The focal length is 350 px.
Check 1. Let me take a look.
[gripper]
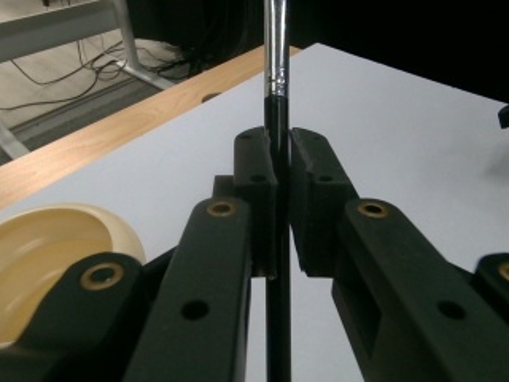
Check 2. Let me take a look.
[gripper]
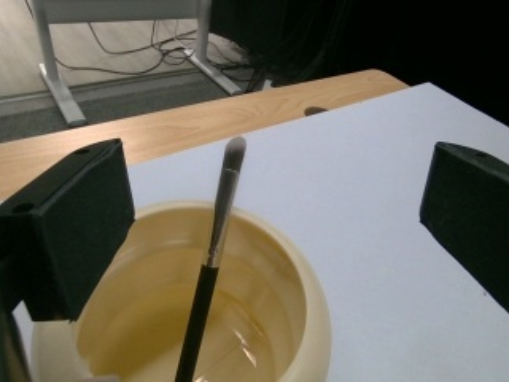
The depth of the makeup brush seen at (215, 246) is 6 in.
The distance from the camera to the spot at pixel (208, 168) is 13 in.
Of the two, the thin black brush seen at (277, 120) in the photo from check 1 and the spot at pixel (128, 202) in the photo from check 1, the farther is the spot at pixel (128, 202) in the photo from check 1.
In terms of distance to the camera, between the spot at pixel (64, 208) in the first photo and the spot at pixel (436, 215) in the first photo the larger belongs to the spot at pixel (436, 215) in the first photo.
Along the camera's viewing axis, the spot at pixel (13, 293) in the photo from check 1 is 8 in out.
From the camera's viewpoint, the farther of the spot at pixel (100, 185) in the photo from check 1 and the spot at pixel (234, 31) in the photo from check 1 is the spot at pixel (234, 31) in the photo from check 1.
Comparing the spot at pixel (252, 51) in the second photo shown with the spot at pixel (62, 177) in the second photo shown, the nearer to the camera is the spot at pixel (62, 177) in the second photo shown.
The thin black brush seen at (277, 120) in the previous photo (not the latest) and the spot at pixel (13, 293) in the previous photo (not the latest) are 8 in apart.
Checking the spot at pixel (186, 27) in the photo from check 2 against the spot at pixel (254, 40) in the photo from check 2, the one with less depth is the spot at pixel (254, 40) in the photo from check 2.
